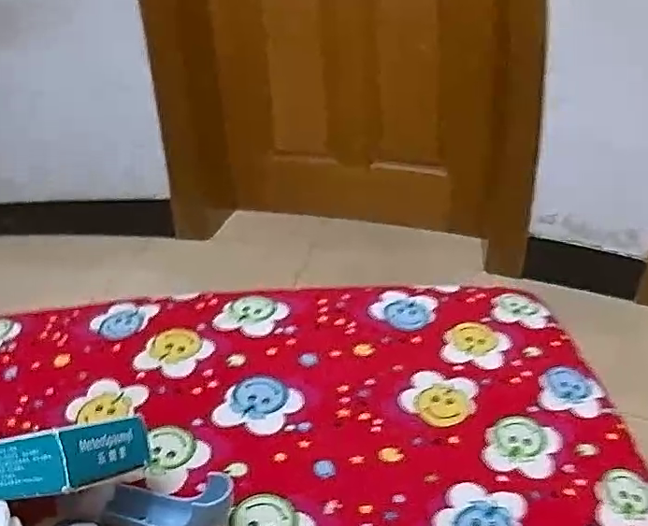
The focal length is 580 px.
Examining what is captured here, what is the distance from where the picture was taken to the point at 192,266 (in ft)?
5.016

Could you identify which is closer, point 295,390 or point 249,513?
point 249,513

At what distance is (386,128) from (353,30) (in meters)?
0.293

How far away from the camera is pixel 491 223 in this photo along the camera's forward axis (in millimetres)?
1514

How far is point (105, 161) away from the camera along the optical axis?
160.2 cm

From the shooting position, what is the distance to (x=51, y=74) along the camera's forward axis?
1480 millimetres

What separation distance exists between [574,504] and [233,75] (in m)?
1.602

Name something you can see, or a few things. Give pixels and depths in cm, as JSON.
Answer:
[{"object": "red tablecloth", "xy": [396, 456], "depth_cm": 23.4}]

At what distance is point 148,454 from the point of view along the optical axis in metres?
0.186

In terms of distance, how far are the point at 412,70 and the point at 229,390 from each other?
4.681ft

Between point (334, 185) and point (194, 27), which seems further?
point (334, 185)

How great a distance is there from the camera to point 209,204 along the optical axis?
171.0 centimetres

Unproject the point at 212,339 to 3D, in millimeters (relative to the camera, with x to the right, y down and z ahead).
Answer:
(-59, 40, 300)

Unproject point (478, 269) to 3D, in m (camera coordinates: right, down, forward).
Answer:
(0.419, 0.001, 1.541)

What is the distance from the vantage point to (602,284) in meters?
1.477

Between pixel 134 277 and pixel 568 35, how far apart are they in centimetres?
127.3

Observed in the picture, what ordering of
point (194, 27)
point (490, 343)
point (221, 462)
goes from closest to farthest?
1. point (221, 462)
2. point (490, 343)
3. point (194, 27)

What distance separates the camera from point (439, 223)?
67.21 inches
